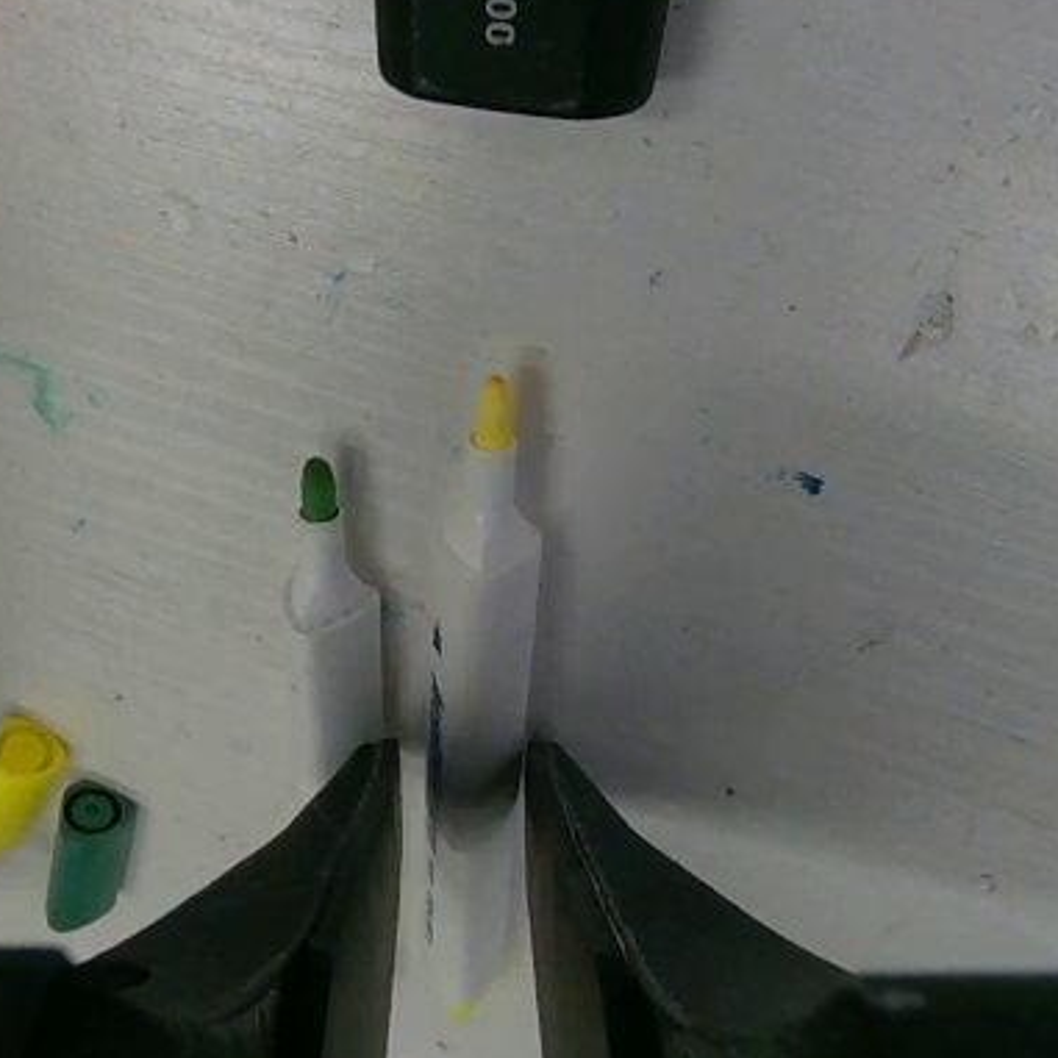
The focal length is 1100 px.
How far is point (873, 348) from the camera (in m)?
0.10
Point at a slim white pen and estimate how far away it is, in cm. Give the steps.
Position in the image: (331, 606)
Opposite edges: (293, 629), (379, 625)
Size in pixels = sqrt((379 - 293)**2 + (629 - 625)**2) = 86 px
Real size ~ 1.1 cm
Depth = focal length * real size / size in pixels = 1100 * 1.1 / 86 = 14.1 cm
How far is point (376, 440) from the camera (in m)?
0.13
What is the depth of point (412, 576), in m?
0.14
